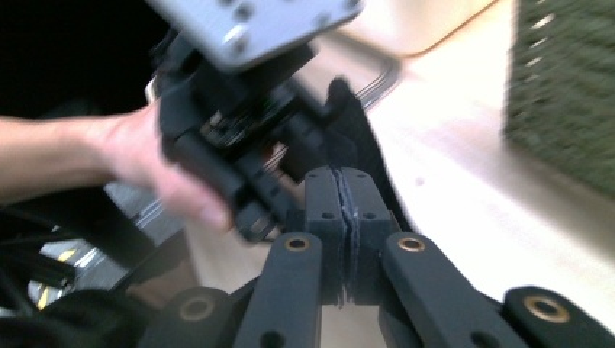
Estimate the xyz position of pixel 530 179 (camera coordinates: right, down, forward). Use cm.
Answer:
(11.6, 0.3, 16.1)

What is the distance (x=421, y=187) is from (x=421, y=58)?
121 mm

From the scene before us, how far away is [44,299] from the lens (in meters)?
1.298

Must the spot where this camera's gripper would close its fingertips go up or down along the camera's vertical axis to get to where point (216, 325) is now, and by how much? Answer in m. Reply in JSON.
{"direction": "down", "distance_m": 0.017}

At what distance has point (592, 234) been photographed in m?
0.137

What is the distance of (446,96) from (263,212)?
157 millimetres

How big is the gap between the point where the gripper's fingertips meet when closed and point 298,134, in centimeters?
5.6

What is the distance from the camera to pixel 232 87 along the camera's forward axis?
0.428 feet

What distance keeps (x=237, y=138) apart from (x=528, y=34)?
0.128m

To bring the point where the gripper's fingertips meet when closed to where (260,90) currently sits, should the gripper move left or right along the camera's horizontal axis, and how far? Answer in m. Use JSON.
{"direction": "left", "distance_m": 0.029}

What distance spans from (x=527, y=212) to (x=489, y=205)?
1.6 centimetres

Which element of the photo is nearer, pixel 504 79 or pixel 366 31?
pixel 504 79

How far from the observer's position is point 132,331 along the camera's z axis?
271 millimetres

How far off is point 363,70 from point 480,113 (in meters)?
0.107

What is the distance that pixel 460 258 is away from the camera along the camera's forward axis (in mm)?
153

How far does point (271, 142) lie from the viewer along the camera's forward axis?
16.4 centimetres

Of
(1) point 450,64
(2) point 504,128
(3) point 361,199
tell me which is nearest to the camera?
(3) point 361,199

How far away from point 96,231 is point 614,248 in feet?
1.727

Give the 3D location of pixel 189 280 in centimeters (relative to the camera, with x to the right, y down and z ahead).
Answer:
(-12.3, 11.2, 33.0)

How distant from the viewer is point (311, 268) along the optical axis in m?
0.061

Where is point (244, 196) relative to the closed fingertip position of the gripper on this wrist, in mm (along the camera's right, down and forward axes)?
(-36, 2, 25)

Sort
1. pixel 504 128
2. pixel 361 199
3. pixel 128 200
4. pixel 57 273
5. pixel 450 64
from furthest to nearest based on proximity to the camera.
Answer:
pixel 128 200, pixel 57 273, pixel 450 64, pixel 504 128, pixel 361 199

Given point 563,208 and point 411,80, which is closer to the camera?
point 563,208

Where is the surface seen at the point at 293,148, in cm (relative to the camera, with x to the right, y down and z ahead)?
(-0.7, -1.3, 16.5)

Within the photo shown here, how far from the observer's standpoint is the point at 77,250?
1471 millimetres

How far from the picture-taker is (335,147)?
0.526 feet

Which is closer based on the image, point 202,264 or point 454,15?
point 202,264
